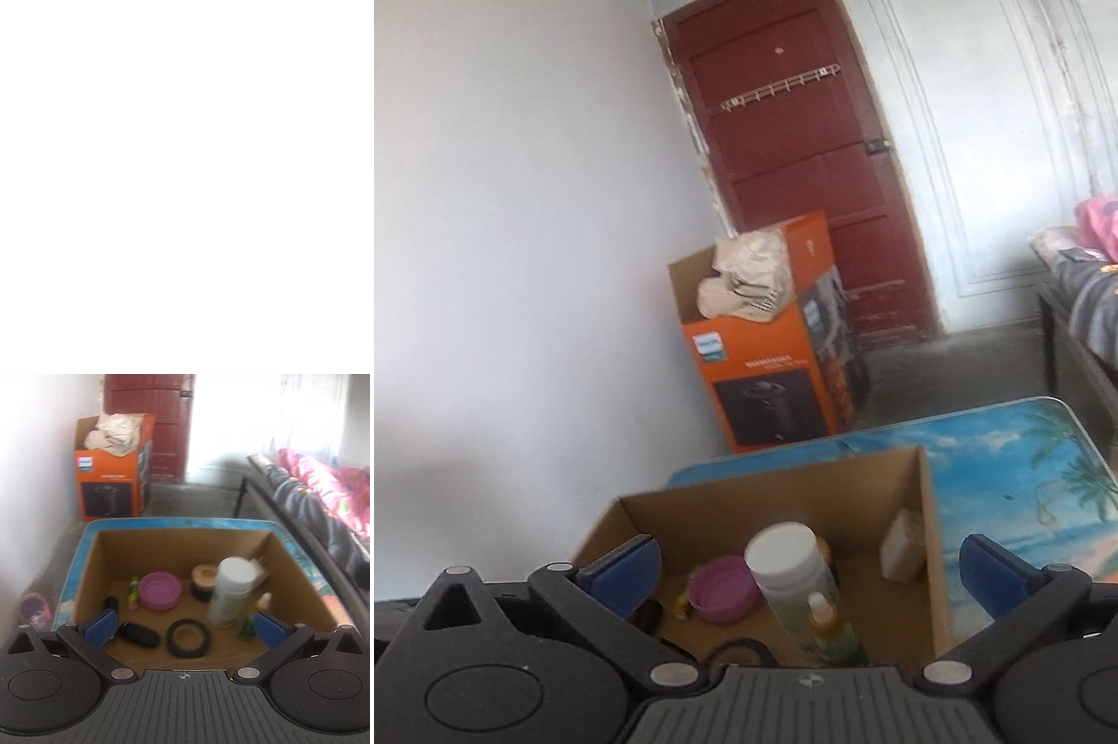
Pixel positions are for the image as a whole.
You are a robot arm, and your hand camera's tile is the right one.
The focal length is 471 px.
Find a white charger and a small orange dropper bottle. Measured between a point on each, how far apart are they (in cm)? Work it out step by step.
White charger: pixel (903, 546), depth ≈ 36.4 cm
Small orange dropper bottle: pixel (825, 618), depth ≈ 27.9 cm
Difference in the image plane ≈ 7.0 cm
Depth difference = 36.4 − 27.9 = 8.5 cm
Straight-line distance = √(difference in the image plane² + depth difference²) = √(7.0² + 8.5²) = 11.0 cm
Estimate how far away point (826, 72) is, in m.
1.526
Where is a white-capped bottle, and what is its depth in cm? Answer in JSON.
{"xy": [791, 565], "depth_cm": 30.0}
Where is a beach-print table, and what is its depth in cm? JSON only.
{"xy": [1022, 489], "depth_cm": 43.9}
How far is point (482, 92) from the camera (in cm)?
76.0
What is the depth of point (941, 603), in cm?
23.1
